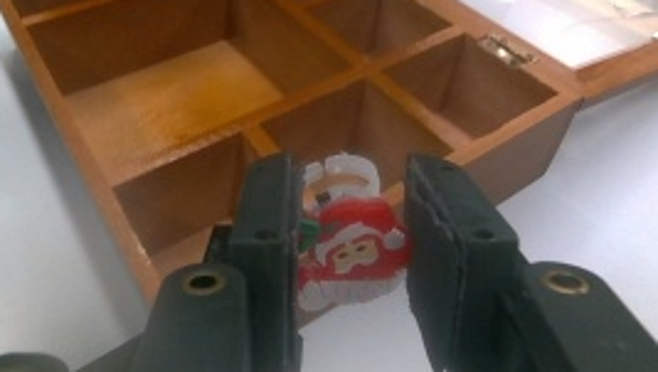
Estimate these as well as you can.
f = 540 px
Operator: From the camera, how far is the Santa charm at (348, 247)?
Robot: Maybe 3.6 in.
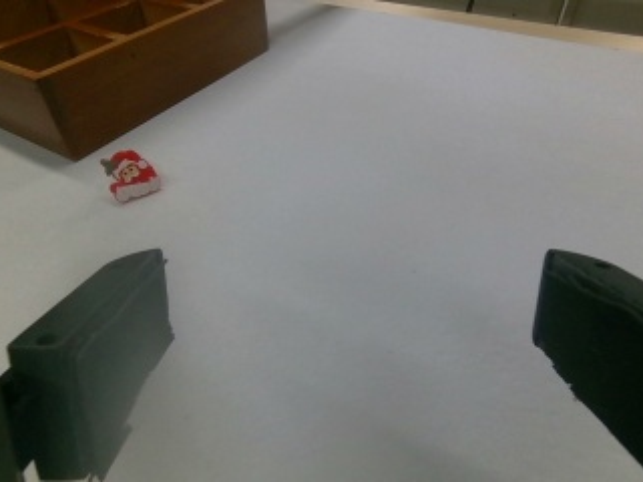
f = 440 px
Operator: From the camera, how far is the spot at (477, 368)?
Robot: Maybe 5.9 in.
